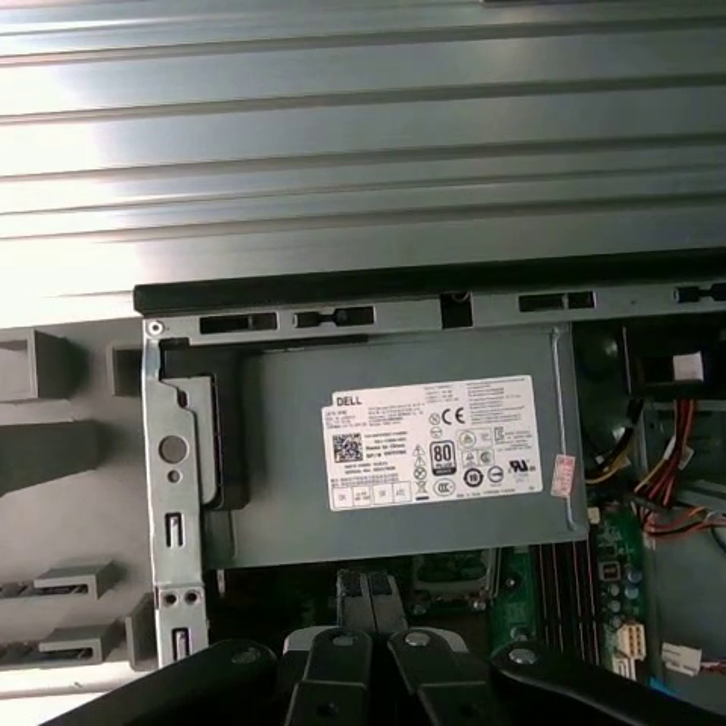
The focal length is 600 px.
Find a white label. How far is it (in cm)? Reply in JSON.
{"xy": [434, 442], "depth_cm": 21.6}
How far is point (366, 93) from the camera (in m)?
0.386
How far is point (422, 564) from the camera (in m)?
0.342
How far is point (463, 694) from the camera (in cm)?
9.0
